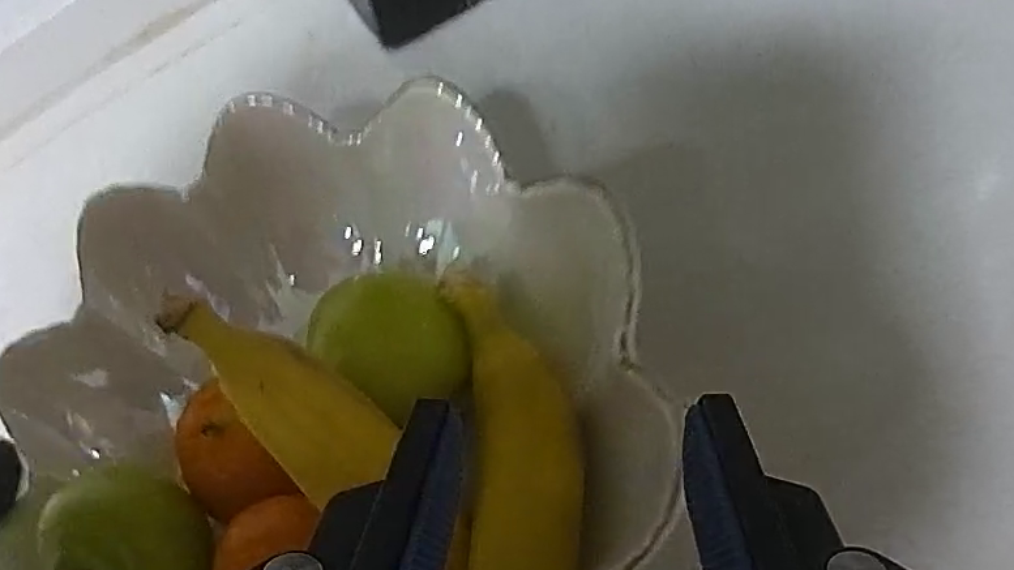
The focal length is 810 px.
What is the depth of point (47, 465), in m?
0.192
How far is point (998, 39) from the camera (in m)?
0.259
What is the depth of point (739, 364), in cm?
22.0
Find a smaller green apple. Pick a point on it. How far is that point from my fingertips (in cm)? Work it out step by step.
Where the fingertips would meet: pixel (577, 428), depth ≈ 12.9 cm
Smaller green apple: pixel (386, 343), depth ≈ 18.8 cm
Forward = object depth − fingertip depth = 18.8 − 12.9 = 5.9 cm
Right of the fingertips ≈ -4.5 cm
Down from the fingertips ≈ -0.4 cm
Straight-line distance = √(forward² + right² + down²) = √(5.9² + (-4.5)² + (-0.4)²) = 7.4 cm
